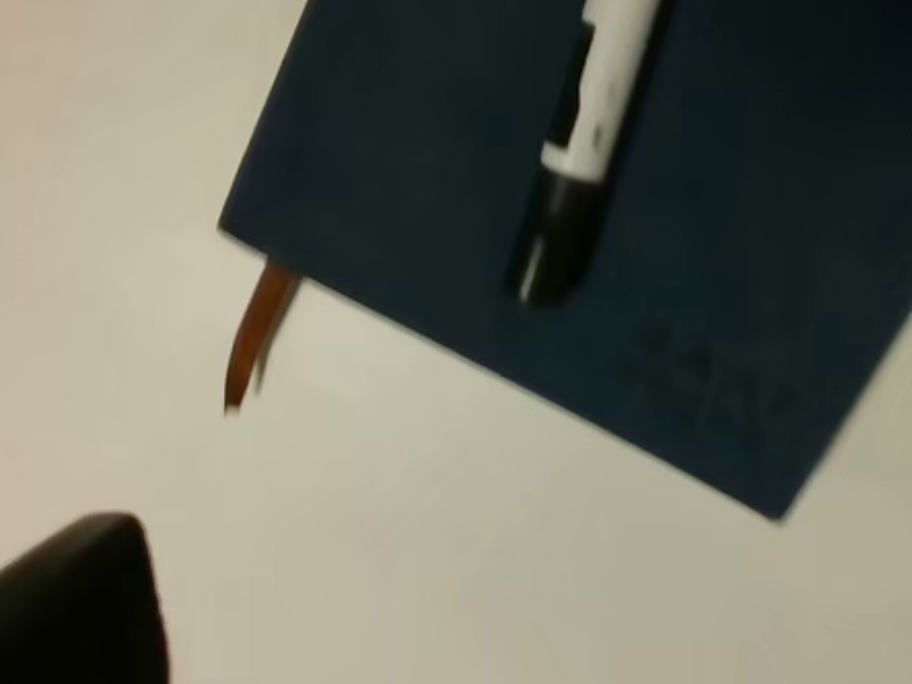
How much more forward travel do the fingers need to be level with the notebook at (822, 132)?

Roughly 167 mm ahead of the tips.

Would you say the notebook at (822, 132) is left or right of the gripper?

right

